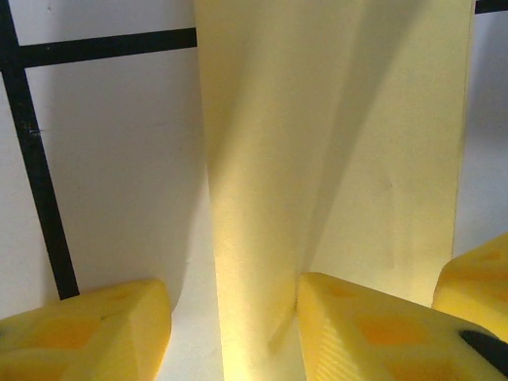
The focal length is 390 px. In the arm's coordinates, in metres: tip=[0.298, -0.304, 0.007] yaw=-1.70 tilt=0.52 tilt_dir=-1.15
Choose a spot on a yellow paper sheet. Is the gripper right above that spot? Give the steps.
Yellow paper sheet: pixel (334, 16)
Where the gripper would land: (220, 284)
Error right in the image ≈ 0.030 m
Error up in the image ≈ 0.065 m
Image right, in the arm's axes = (cos(yaw), sin(yaw)) = (cos(-1.70), sin(-1.70)) = (-0.129, -0.992)
Image up, in the arm's axes = (-sin(yaw), cos(yaw)) = (0.992, -0.129)
Move = error right × image right + error up × image up = 0.030 × (-0.129, -0.992) + 0.065 × (0.992, -0.129) = (0.061, -0.038) m
Target = tip + move = (0.298, -0.304) + (0.061, -0.038) = (0.359, -0.342) m
Length of the move = √(0.061² + (-0.038)²) = 0.072 m
Lined up (within 0.02 m)? 0.072 ≥ 0.02, so no
